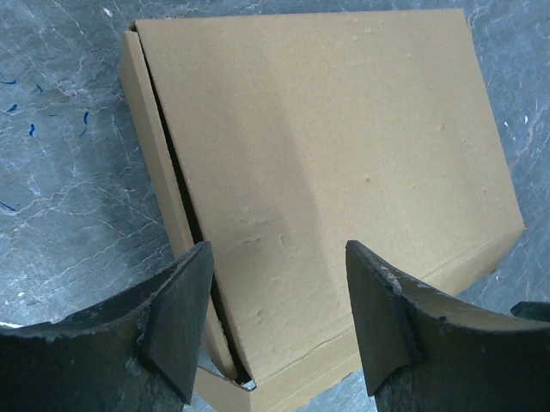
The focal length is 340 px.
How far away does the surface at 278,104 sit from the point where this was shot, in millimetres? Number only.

177

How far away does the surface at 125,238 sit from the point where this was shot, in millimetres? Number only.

205

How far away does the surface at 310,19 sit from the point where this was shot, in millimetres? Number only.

193

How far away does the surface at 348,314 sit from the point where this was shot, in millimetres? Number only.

186

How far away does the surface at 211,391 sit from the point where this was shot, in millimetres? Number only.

192

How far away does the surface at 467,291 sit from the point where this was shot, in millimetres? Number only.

370

